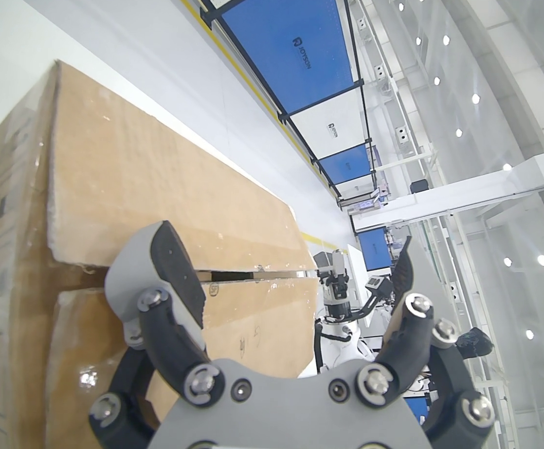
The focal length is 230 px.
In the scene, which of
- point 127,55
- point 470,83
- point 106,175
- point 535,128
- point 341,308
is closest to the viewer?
point 106,175

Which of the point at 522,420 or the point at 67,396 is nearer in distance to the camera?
the point at 67,396

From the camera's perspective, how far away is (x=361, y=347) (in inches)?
17.31

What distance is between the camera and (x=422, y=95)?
5543mm

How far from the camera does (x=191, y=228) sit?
154 millimetres

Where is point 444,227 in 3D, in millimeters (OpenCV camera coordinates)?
(4541, 80, 5703)

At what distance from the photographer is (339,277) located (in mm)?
455

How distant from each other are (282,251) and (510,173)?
6.272m

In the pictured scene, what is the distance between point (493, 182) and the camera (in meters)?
4.325

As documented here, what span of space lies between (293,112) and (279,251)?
3.239 meters

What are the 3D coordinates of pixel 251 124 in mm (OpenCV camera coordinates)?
(-200, -994, 2333)

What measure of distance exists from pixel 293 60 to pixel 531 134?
500.7cm

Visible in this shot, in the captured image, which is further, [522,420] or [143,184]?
[522,420]

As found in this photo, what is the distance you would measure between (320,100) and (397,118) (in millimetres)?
3559

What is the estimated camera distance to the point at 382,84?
519.6 cm

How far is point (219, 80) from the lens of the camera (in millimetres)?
1960

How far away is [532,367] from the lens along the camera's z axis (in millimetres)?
4140

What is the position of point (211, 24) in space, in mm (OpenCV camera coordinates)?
(-542, -1776, 2037)

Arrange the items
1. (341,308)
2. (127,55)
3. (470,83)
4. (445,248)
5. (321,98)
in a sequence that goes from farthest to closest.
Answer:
(445,248), (470,83), (321,98), (127,55), (341,308)

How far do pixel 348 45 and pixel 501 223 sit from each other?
557.7 centimetres

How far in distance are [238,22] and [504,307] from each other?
24.196ft

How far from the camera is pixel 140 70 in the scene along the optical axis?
1243mm

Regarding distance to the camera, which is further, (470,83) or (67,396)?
(470,83)
